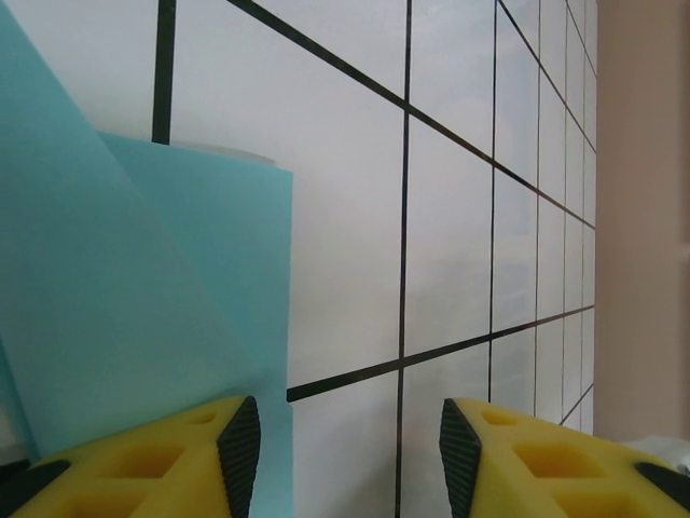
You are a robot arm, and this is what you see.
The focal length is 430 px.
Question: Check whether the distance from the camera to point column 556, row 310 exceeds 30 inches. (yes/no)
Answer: no

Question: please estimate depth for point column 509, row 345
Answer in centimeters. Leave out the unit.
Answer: 27.0

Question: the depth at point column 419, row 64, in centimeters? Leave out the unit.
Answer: 17.5

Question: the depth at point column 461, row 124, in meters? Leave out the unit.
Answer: 0.210

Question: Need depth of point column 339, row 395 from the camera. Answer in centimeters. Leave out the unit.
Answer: 13.4

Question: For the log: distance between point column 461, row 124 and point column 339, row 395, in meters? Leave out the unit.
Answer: 0.146

